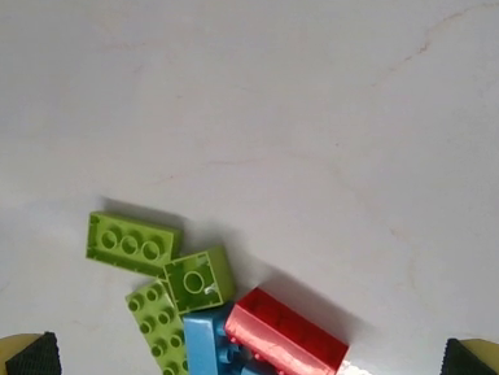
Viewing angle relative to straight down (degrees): 22°
